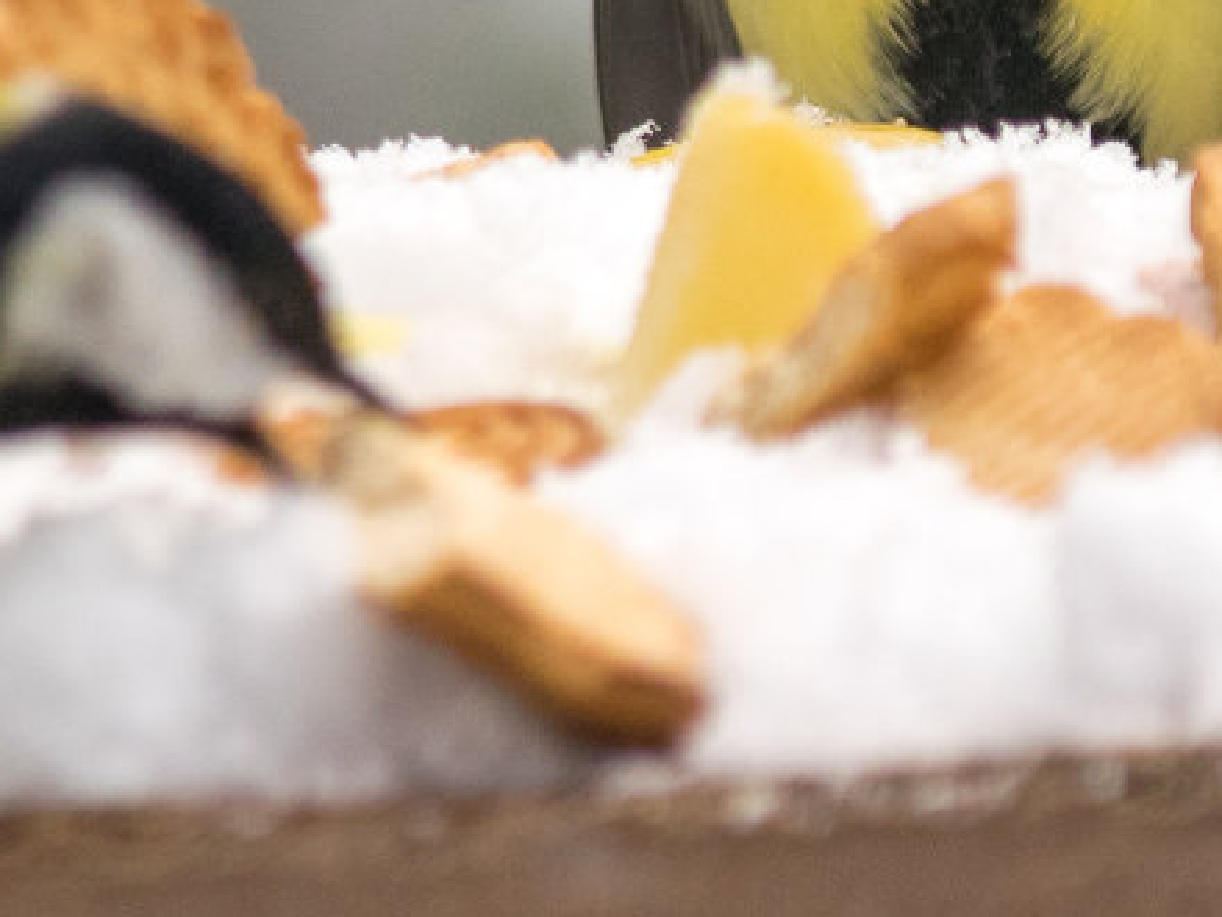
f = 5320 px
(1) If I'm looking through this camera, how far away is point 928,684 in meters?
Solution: 0.31
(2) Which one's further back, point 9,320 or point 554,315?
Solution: point 554,315
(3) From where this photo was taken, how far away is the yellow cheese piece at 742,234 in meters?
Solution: 0.40
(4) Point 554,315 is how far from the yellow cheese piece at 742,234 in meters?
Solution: 0.04
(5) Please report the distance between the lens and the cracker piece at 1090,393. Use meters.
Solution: 0.37
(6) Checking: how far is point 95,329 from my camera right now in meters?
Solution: 0.34
